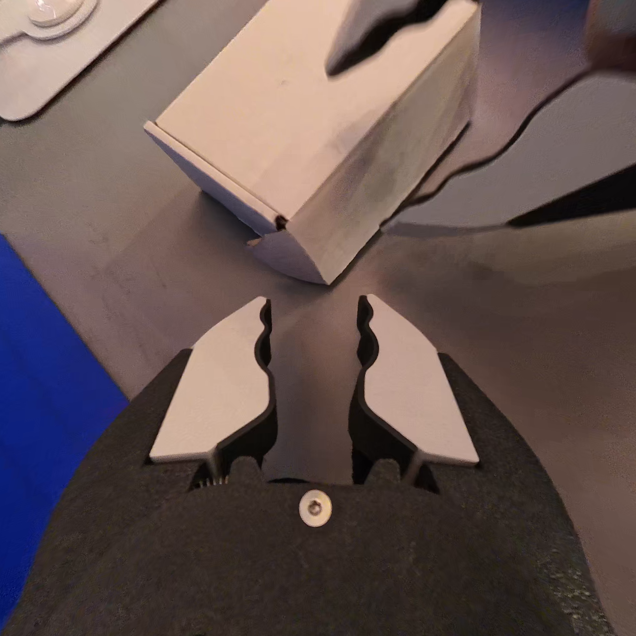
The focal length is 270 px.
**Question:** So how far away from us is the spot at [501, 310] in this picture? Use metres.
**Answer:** 0.156 metres.

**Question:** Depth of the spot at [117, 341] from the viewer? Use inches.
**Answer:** 7.4 inches.

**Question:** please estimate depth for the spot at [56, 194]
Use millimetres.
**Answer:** 224 millimetres.

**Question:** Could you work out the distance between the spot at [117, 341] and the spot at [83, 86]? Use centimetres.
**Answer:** 24.2 centimetres.

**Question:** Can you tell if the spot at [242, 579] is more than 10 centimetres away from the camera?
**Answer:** No.

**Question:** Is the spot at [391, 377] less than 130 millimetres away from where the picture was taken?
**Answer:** Yes.

